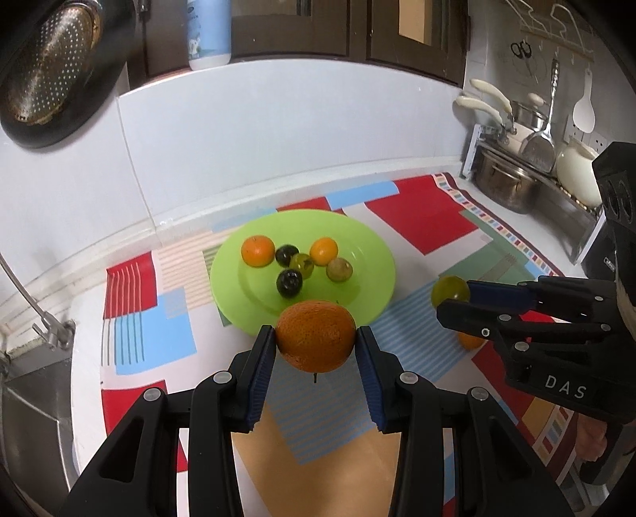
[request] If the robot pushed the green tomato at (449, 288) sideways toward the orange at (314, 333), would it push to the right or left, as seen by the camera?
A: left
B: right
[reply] A
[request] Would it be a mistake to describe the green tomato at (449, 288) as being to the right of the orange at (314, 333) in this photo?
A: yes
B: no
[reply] B
